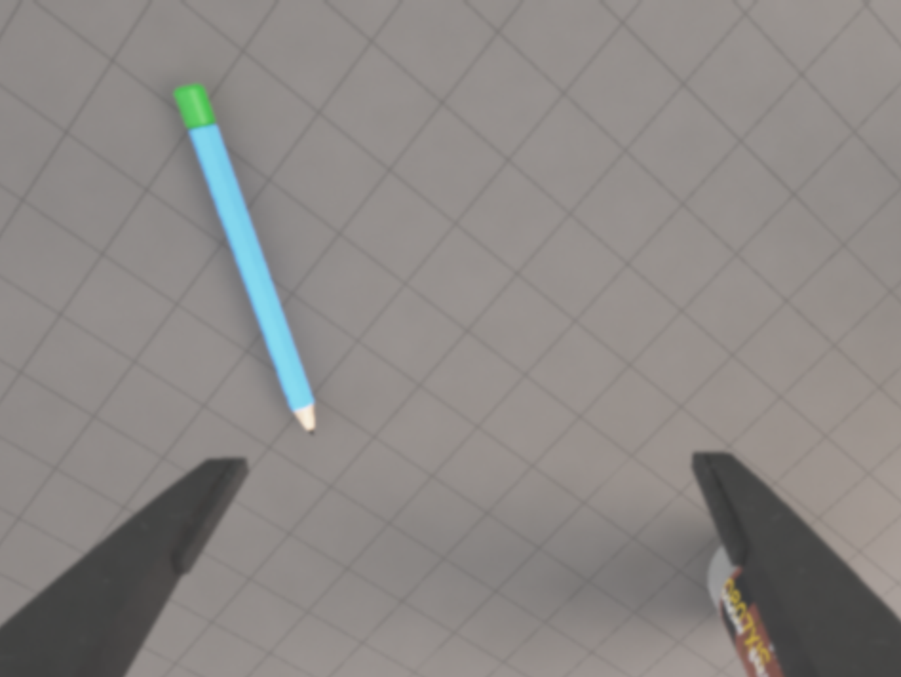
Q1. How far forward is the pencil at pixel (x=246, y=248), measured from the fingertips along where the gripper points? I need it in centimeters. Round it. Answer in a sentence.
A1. Depth-wise, along the approach, the pencil at pixel (x=246, y=248) lies in front of the fingers by 8 centimeters.

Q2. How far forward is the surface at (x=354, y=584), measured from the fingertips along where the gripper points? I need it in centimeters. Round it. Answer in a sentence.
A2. Depth-wise, along the approach, the surface at (x=354, y=584) lies in front of the fingers by 8 centimeters.

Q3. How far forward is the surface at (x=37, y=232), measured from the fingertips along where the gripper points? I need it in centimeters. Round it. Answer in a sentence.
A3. Depth-wise, along the approach, the surface at (x=37, y=232) lies in front of the fingers by 8 centimeters.

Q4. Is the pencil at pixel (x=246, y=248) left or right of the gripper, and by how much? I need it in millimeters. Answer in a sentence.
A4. In the left-right direction, the pencil at pixel (x=246, y=248) is displaced from the claw by 70 millimeters to the left.

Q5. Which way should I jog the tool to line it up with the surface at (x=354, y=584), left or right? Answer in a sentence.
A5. To grasp the surface at (x=354, y=584), the jaws have to slide left.

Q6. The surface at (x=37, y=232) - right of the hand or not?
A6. no

